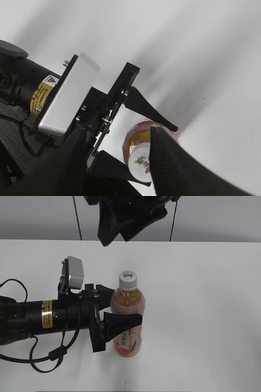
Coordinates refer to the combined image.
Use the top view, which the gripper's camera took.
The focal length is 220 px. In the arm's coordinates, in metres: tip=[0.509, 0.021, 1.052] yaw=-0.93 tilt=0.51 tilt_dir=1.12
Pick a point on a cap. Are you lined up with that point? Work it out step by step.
Cap: at (141, 162)
Spot straight below the gripper: (142, 124)
Error right in the image ≈ 0.005 m
Error up in the image ≈ -0.026 m
Image right, in the arm's axes = (cos(yaw), sin(yaw)) = (cos(-0.93), sin(-0.93)) = (0.598, -0.802)
Image up, in the arm's axes = (-sin(yaw), cos(yaw)) = (0.802, 0.598)
Move = error right × image right + error up × image up = 0.005 × (0.598, -0.802) + (-0.026) × (0.802, 0.598) = (-0.018, -0.020) m
Target = tip + move = (0.509, 0.021) + (-0.018, -0.020) = (0.491, 0.001) m
Distance to move = √((-0.018)² + (-0.020)²) = 0.027 m
Lined up (within 0.02 m)? 0.027 ≥ 0.02, so no
